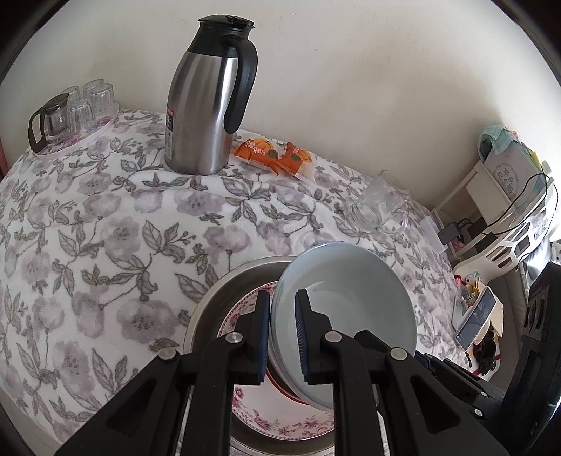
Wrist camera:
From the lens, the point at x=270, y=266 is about 24.1 centimeters away.
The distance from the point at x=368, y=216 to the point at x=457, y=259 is 44.1 centimeters.
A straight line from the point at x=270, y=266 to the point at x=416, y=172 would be 61.9 centimeters long.
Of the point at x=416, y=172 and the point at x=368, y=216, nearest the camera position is the point at x=368, y=216.
